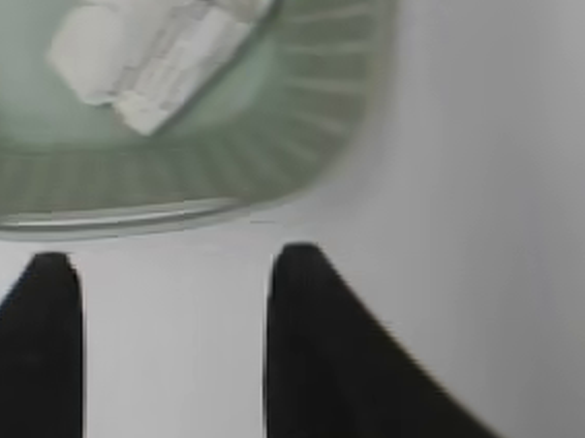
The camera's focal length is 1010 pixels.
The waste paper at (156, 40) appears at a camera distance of thirteen inches.
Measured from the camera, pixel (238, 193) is twelve inches away.
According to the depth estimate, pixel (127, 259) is fourteen inches from the camera.
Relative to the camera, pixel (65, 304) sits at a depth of four inches.
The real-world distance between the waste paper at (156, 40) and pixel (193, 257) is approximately three inches.
